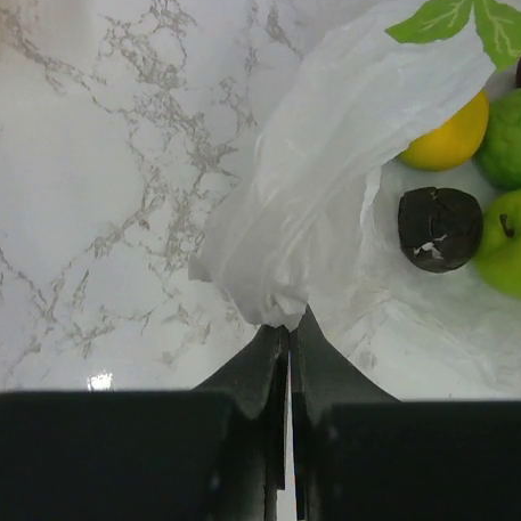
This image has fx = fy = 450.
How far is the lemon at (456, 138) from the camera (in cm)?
31.9
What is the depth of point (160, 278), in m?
0.291
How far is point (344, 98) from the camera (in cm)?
12.2
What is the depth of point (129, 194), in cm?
29.7
